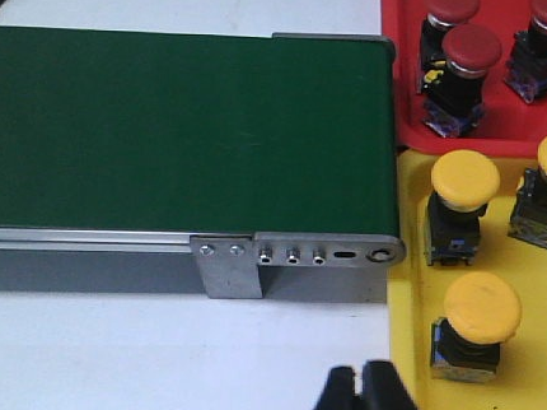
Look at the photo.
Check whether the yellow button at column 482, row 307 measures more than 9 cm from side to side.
No
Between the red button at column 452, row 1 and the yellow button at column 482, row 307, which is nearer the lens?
yellow button
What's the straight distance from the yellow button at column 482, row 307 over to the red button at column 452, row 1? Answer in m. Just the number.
0.222
